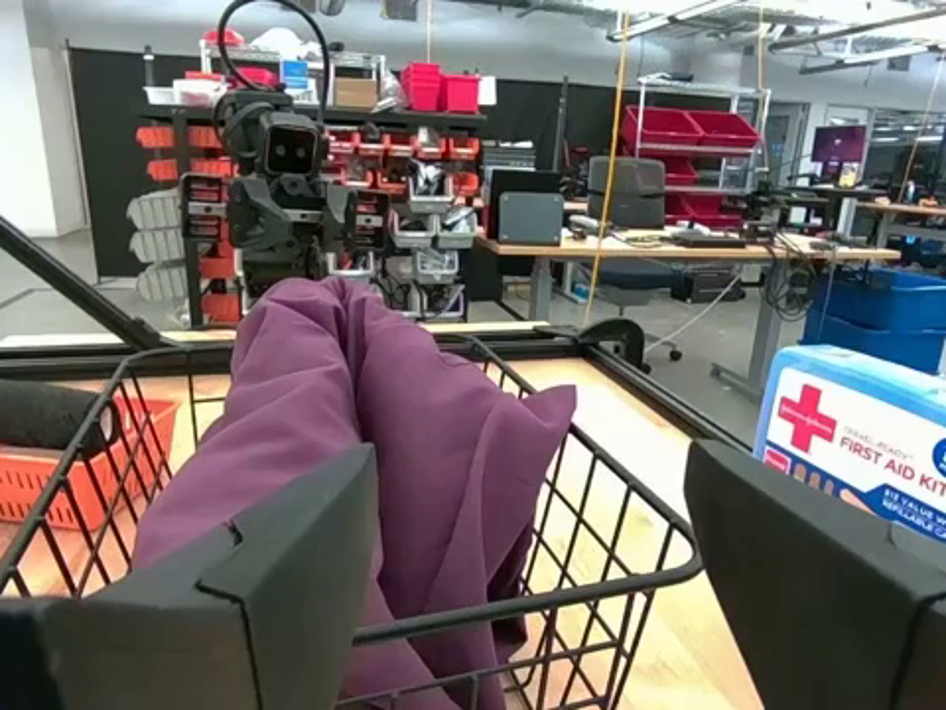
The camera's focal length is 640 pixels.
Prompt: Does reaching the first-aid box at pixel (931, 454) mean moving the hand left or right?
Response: Pretty sure it's right.

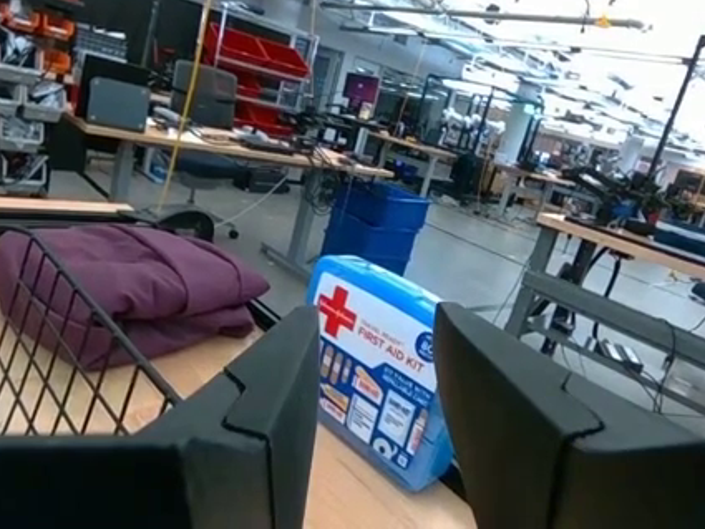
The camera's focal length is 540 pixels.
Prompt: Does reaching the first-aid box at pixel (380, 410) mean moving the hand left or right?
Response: Pretty sure it's right.

